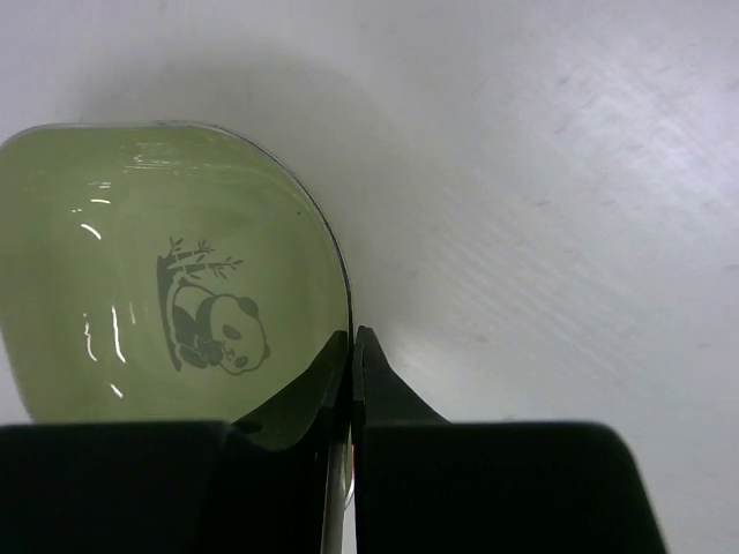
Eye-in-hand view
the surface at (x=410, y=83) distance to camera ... 15 centimeters
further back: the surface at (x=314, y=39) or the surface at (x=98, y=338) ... the surface at (x=98, y=338)
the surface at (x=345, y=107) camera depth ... 15 centimeters
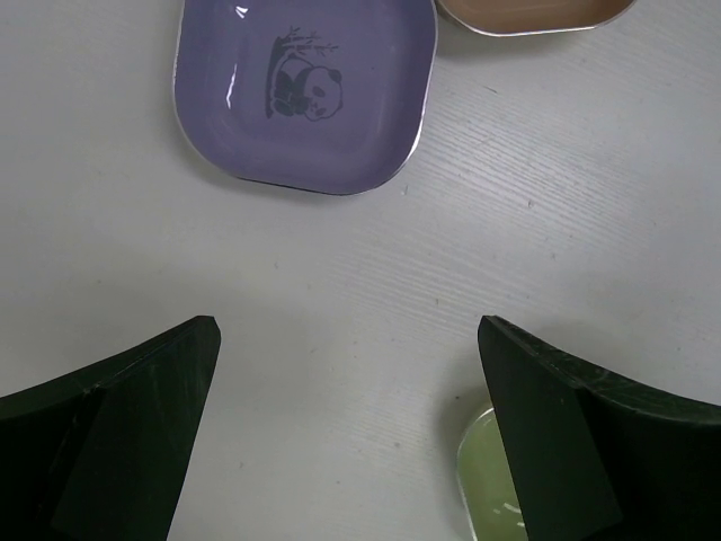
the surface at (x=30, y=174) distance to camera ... 28 centimeters
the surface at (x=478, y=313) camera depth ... 31 centimeters
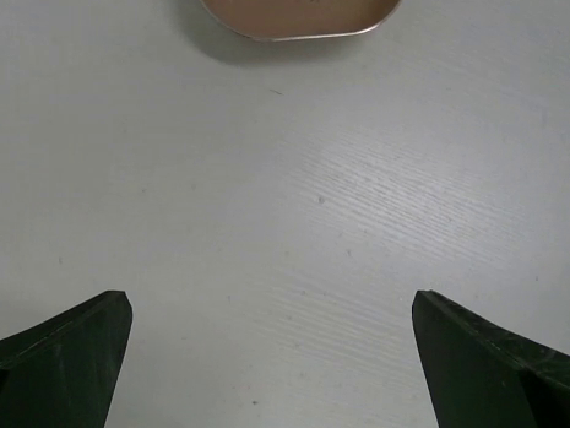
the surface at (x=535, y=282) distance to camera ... 35 centimeters
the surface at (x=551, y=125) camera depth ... 36 centimeters
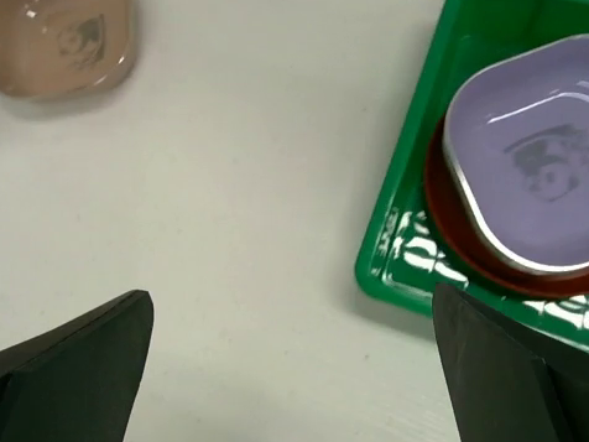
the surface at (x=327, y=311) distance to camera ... 37 centimeters
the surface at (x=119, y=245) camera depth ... 41 centimeters
